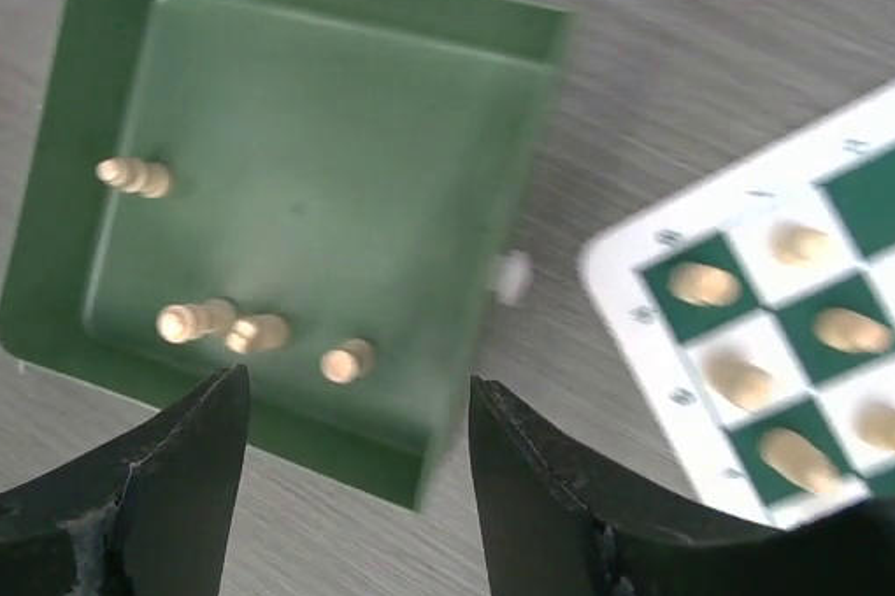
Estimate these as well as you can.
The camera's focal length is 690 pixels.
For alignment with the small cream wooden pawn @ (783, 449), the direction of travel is right.
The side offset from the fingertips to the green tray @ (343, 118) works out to 9 mm left.
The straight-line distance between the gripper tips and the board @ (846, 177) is 227 mm.
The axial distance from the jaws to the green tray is 180 mm.
